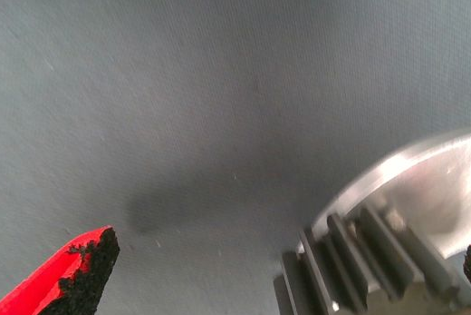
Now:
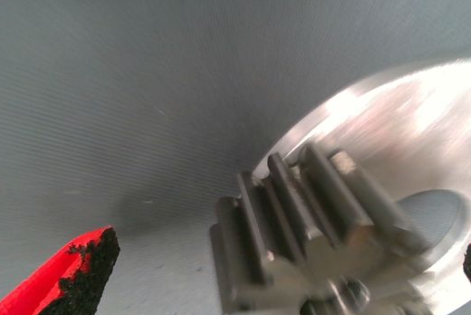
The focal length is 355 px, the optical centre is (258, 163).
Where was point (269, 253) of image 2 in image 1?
[334, 304]
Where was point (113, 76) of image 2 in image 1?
[200, 149]
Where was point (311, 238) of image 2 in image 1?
[370, 291]
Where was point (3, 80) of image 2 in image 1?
[117, 153]
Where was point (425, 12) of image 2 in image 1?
[465, 88]
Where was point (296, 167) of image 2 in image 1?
[353, 225]
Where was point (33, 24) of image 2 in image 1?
[144, 112]
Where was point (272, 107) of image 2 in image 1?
[329, 171]
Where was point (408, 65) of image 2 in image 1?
[453, 134]
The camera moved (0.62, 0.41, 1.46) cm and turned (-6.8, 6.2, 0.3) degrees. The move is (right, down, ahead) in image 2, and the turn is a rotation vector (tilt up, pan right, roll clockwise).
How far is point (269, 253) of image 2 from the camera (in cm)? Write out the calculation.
Same point in image 1: (334, 304)
Lens distortion: small
Corrected for the turn = (334, 304) rotated by (6.8, -6.2, -0.3) degrees = (293, 255)
Shift in x = 293 - 269 = 24 px
Pixels from centre = 293 - 258 = 35 px
Depth = (focal length * move right - pixels from centre * move ahead) / shift = (355 * 0.62 - 35 * 1.46) / 24 = (220.1 - 51.1) / 24 = 169 / 24 = 7.0 cm
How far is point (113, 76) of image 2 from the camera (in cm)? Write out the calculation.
Same point in image 1: (200, 149)
Lens distortion: small
Corrected for the turn = (200, 149) rotated by (6.8, -6.2, -0.3) degrees = (159, 106)
Shift in x = 159 - 113 = 46 px
Pixels from centre = 159 - 258 = -99 px
Depth = (focal length * move right - pixels from centre * move ahead) / shift = (355 * 0.62 - (-99) * 1.46) / 46 = (220.1 - (-144.54)) / 46 = 364.64 / 46 = 7.9 cm
